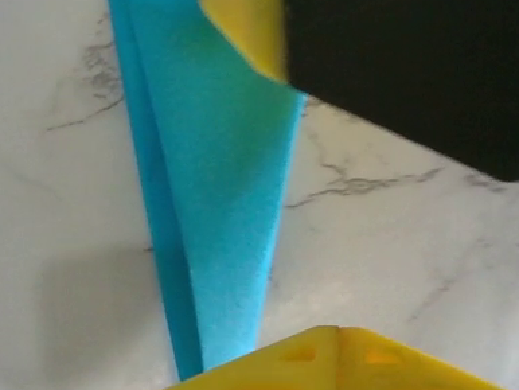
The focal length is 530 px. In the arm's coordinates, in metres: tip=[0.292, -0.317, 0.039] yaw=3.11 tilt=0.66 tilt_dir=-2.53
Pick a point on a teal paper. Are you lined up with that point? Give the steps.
Teal paper: pixel (211, 124)
Going straight down, the gripper lands at: (272, 306)
Offset right in the picture ≈ -0.014 m
Offset up in the picture ≈ 0.042 m
Picture right, in the arm's axes = (cos(yaw), sin(yaw)) = (cos(3.11), sin(3.11)) = (-1.000, 0.032)
Picture up, in the arm's axes = (-sin(yaw), cos(yaw)) = (-0.032, -1.000)
Move = offset right * picture right + offset up * picture up = -0.014 * (-1.000, 0.032) + 0.042 * (-0.032, -1.000) = (0.013, -0.042) m
New position = tip + move = (0.292, -0.317) + (0.013, -0.042) = (0.305, -0.359) m
Distance to move = sqrt(0.013^2 + (-0.042)^2) = 0.044 m
Lined up (within 0.02 m)? 0.044 >= 0.02, so no
